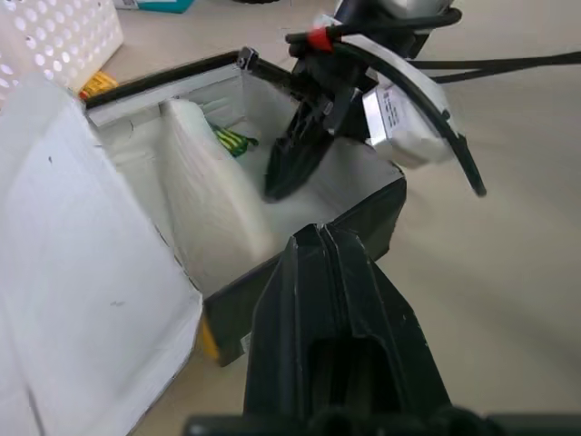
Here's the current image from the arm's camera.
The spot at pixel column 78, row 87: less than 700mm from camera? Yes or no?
Yes.
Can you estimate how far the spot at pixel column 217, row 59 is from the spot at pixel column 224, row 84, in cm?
~1.7cm.
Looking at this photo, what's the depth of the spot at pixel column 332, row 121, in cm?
~20.1cm.
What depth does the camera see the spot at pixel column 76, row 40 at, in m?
~0.330m.
